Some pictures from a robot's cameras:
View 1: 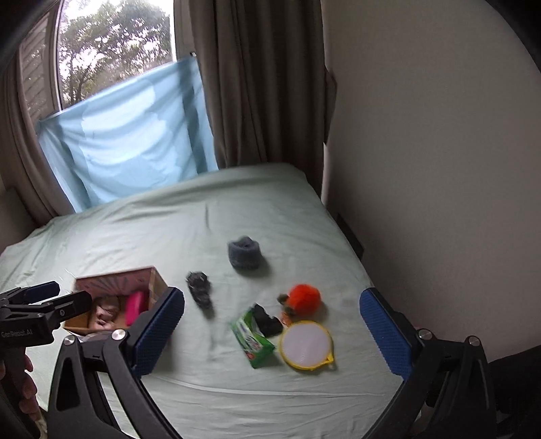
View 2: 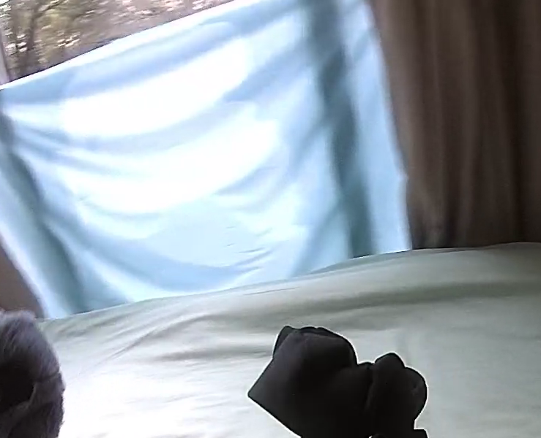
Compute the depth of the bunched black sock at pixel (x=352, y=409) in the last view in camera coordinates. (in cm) 9.8 cm
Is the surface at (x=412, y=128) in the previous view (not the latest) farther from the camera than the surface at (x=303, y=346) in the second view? yes
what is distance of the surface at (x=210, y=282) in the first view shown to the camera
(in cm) 51.9 cm
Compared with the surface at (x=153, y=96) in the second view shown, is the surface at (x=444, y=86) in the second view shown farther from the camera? no
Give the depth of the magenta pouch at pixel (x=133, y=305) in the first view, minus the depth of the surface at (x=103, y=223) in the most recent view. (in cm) -82.5 cm
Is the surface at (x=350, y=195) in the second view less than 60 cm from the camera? no
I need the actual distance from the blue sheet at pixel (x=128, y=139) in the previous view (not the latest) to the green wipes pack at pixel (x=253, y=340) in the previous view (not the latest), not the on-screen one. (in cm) 117.8 cm
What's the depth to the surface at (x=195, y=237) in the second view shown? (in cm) 123.1 cm
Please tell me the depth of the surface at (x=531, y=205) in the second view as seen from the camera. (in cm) 83.7 cm
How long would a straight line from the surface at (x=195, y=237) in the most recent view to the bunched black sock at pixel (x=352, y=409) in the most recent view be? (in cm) 115.5 cm
